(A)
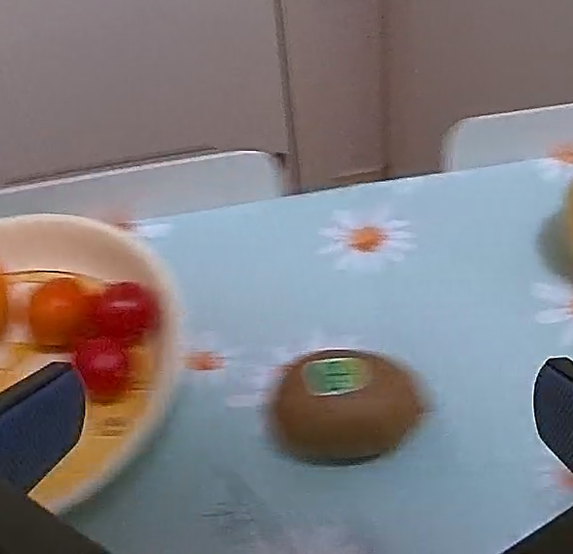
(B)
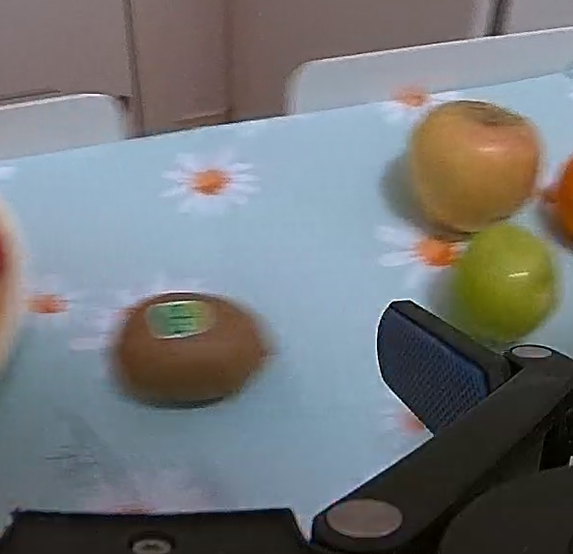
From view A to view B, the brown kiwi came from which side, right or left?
Right
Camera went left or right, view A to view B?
Right
